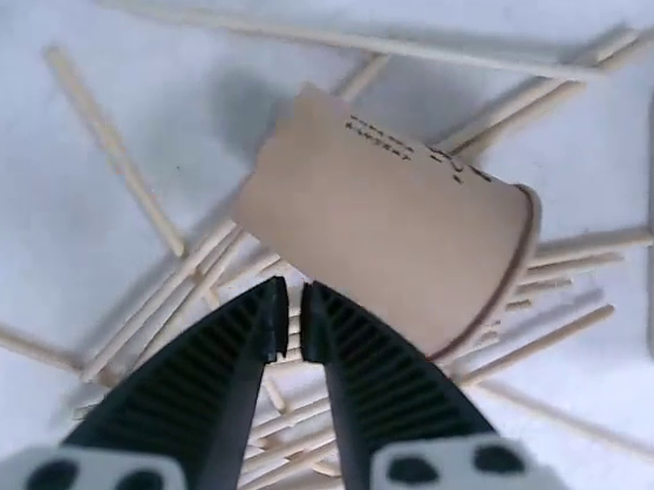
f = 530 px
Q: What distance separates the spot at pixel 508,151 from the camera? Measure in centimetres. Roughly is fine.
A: 23
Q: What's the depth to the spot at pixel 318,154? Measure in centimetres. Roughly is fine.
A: 16
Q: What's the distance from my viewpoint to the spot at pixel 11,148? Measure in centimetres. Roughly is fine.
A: 21
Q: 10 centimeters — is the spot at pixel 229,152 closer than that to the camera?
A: No.
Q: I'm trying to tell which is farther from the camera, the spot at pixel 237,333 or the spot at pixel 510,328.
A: spot at pixel 510,328
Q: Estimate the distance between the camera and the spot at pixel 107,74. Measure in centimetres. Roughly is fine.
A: 21
